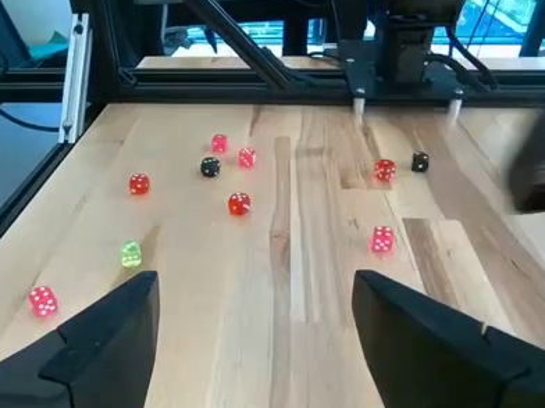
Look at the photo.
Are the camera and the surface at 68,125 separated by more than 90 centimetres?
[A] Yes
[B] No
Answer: B
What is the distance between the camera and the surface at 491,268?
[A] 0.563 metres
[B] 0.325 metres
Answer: B
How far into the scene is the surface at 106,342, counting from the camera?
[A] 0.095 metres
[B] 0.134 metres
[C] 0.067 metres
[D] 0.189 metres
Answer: C
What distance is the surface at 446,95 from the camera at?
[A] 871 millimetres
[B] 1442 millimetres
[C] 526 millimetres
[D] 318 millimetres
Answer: C
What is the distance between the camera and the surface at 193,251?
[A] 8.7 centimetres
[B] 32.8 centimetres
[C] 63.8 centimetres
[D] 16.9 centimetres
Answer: B
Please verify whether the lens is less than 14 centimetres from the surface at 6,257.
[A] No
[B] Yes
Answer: A
